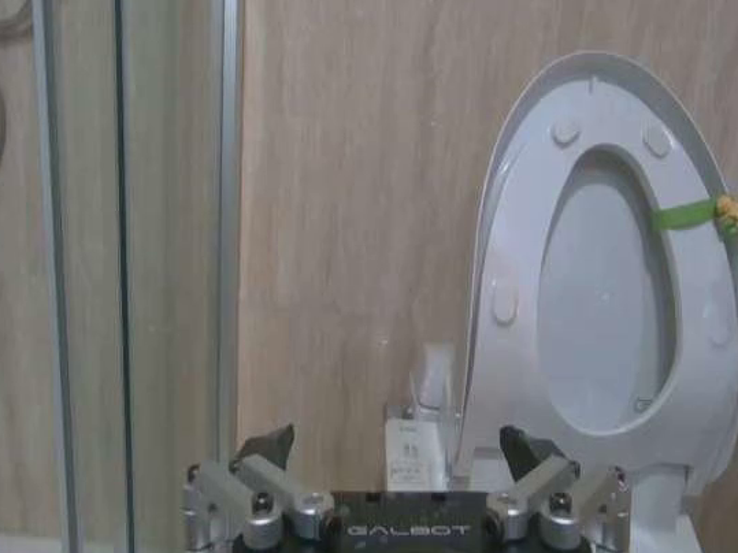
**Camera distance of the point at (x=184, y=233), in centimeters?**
76.4

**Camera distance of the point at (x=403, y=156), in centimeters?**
89.0

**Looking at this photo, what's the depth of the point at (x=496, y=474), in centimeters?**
59.6

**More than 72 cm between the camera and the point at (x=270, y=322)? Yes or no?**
yes

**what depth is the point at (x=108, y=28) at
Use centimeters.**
54.3

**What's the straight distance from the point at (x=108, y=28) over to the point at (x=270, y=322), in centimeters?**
50.1

